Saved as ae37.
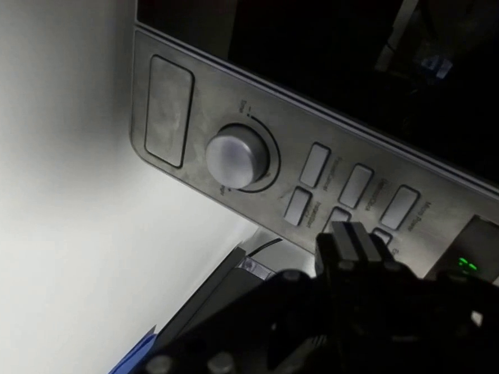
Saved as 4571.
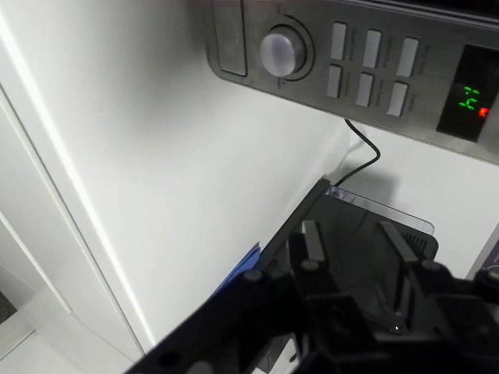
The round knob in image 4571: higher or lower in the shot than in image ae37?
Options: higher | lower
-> higher
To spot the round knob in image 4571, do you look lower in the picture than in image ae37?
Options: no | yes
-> no
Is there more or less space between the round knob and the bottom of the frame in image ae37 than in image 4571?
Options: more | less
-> less
